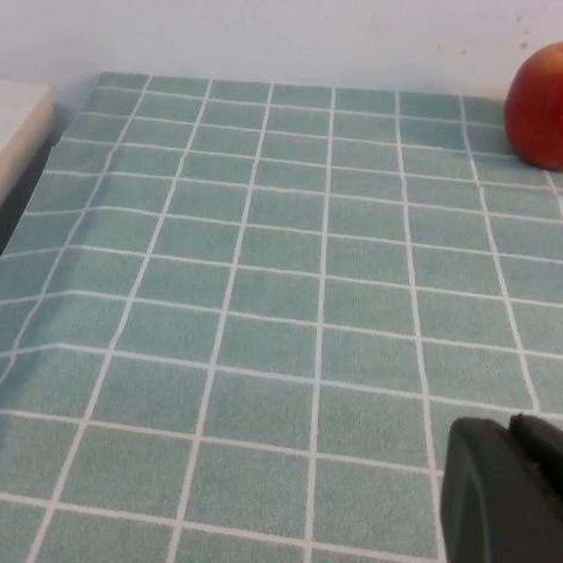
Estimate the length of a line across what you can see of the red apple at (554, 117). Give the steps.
True size ≈ 8.6 cm
Endpoints: (554, 43), (554, 169)
Size in pixels = 169 - 43 = 126 px
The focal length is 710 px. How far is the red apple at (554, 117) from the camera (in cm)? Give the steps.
Distance from the camera = focal length · true size / size in pixels = 710 · 8.6 / 126 = 48.5 cm
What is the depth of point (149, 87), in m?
0.601
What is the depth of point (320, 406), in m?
0.334
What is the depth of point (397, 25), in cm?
58.0
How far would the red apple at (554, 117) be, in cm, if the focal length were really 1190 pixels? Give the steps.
Distance from the camera = focal length · true size / size in pixels = 1190 · 8.6 / 126 = 81.2 cm
